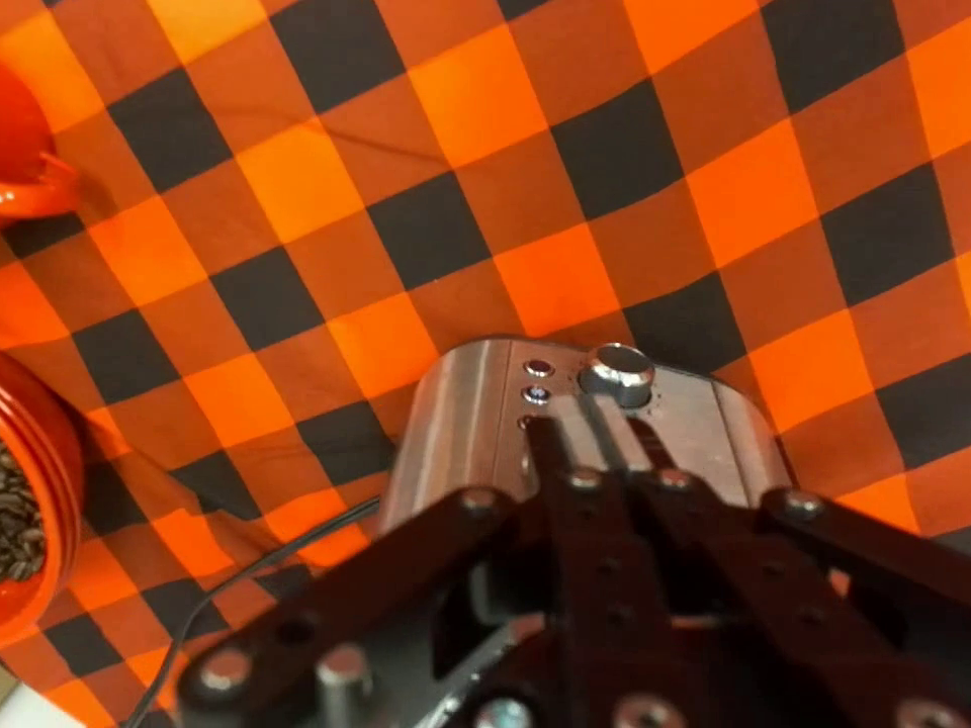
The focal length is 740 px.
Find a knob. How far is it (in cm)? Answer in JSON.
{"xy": [617, 375], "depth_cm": 26.3}
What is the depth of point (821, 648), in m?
0.08
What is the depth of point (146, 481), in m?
0.38
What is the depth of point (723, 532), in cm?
10.9
